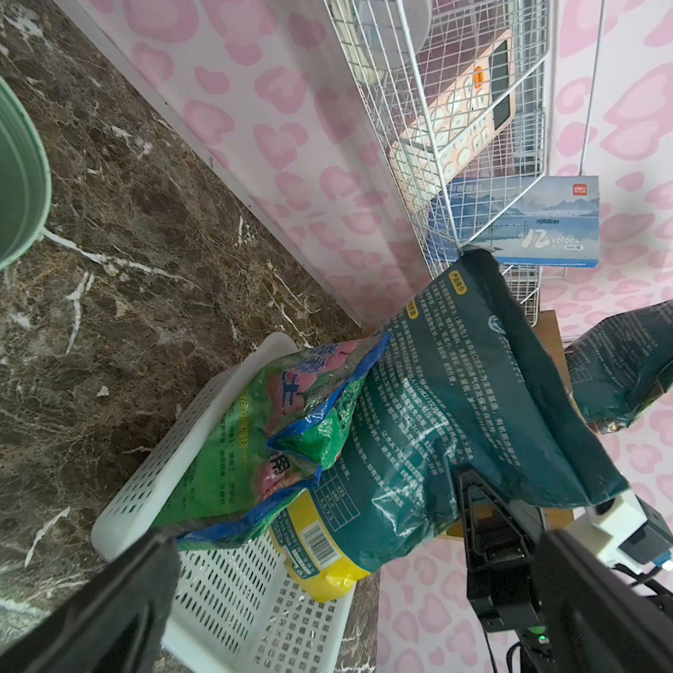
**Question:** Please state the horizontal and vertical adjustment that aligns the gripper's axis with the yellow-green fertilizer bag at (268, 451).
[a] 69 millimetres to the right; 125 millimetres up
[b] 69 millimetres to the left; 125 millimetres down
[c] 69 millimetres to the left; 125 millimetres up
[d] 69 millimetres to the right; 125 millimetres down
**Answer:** b

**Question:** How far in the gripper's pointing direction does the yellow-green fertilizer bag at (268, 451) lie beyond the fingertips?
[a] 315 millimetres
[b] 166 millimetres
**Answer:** b

